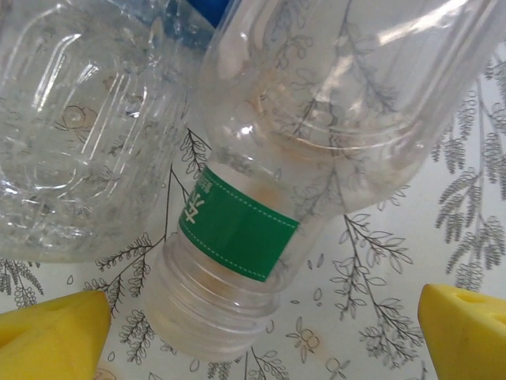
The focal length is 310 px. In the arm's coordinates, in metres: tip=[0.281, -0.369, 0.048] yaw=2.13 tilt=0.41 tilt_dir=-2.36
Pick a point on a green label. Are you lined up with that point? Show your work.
Green label: pixel (239, 225)
Spot straight below the gripper: (261, 303)
Error right in the image ≈ -0.003 m
Error up in the image ≈ 0.027 m
Image right, in the arm's axes = (cos(yaw), sin(yaw)) = (cos(2.13), sin(2.13)) = (-0.531, 0.848)
Image up, in the arm's axes = (-sin(yaw), cos(yaw)) = (-0.848, -0.531)
Move = error right × image right + error up × image up = -0.003 × (-0.531, 0.848) + 0.027 × (-0.848, -0.531) = (-0.021, -0.017) m
New position = tip + move = (0.281, -0.369) + (-0.021, -0.017) = (0.260, -0.386) m
Distance to move = √((-0.021)² + (-0.017)²) = 0.027 m
Lined up (within 0.02 m)? 0.027 ≥ 0.02, so no
